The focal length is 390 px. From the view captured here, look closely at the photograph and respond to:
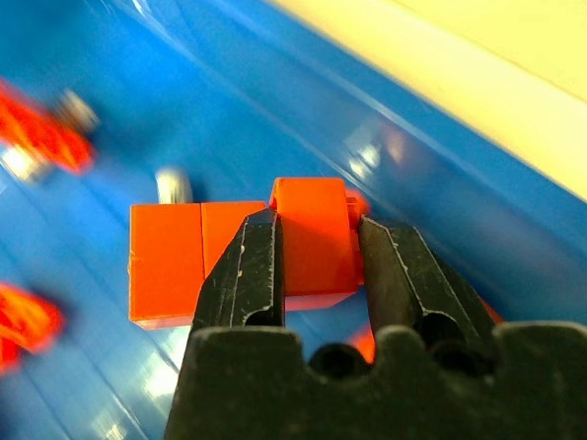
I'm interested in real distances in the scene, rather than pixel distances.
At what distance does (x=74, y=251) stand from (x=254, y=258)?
0.133 m

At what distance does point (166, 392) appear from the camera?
147 millimetres

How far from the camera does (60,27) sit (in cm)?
21.6

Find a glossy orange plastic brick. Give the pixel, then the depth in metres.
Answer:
(311, 240), 0.106 metres

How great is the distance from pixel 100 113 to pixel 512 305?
0.199 m

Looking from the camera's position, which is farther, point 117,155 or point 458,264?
point 117,155

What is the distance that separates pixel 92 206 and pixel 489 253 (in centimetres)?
16.4

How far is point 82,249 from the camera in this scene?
172 millimetres

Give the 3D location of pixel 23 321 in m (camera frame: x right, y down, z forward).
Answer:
(-0.111, 0.042, 0.157)

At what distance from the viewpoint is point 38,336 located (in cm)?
15.6

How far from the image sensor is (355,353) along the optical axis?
0.208ft

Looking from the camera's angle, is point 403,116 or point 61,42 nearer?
point 403,116

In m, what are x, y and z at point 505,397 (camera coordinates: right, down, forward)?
(0.028, 0.023, 0.050)

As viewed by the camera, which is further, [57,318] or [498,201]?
[57,318]

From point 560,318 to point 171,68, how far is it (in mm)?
192

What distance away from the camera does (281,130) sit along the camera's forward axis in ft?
0.556

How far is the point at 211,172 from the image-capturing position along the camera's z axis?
0.172m

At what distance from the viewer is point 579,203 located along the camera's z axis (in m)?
0.089
